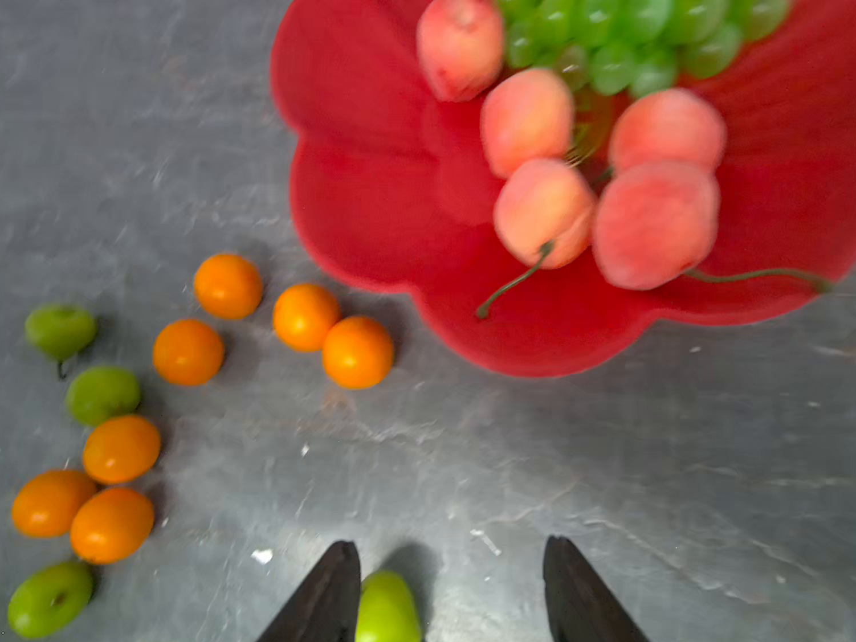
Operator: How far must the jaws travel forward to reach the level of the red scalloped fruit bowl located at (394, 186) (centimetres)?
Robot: The red scalloped fruit bowl located at (394, 186): 14.1 cm.
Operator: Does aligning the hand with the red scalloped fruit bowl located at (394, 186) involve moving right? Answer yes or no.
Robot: no
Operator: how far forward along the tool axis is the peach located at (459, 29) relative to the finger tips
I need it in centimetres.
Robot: 15.0 cm along the approach axis.
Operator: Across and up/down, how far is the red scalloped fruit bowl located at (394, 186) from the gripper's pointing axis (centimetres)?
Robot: The in-plane displacement from the gripper axis to the red scalloped fruit bowl located at (394, 186) amounts to 2.9 cm to the left and 6.6 cm up.
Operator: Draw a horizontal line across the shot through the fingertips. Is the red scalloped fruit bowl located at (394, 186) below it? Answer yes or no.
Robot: No.
